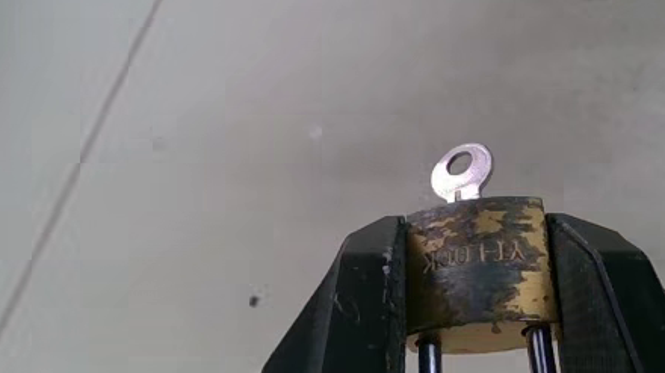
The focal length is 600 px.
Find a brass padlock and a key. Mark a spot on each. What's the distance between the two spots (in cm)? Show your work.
Brass padlock: pixel (475, 275), depth ≈ 8.9 cm
Key: pixel (460, 172), depth ≈ 11.0 cm
Gap in the image plane ≈ 1.6 cm
Depth gap = 11.0 - 8.9 = 2.1 cm
Total distance = sqrt(gap in the image plane^2 + depth gap^2) = sqrt(1.6^2 + 2.1^2) = 2.6 cm
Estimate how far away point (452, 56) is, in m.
0.218
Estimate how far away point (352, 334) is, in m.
0.067
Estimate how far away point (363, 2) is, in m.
0.244
